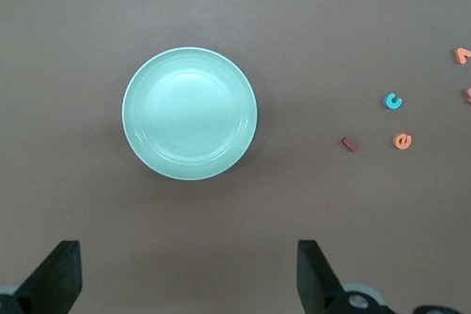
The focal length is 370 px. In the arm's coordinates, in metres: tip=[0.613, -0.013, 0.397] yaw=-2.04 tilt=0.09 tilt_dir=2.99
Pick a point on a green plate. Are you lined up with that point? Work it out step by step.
Green plate: pixel (190, 104)
Where the gripper would land: (199, 105)
Error right in the image: about -0.014 m
Error up in the image: about 0.002 m
Image right, in the arm's axes = (cos(yaw), sin(yaw)) = (cos(-2.04), sin(-2.04)) = (-0.452, -0.892)
Image up, in the arm's axes = (-sin(yaw), cos(yaw)) = (0.892, -0.452)
Move = error right * image right + error up * image up = -0.014 * (-0.452, -0.892) + 0.002 * (0.892, -0.452) = (0.008, 0.012) m
New position = tip + move = (0.613, -0.013) + (0.008, 0.012) = (0.621, -0.001) m
Length of the move = sqrt(0.008^2 + 0.012^2) = 0.014 m
Lined up (within 0.02 m)? 0.014 < 0.02, so yes
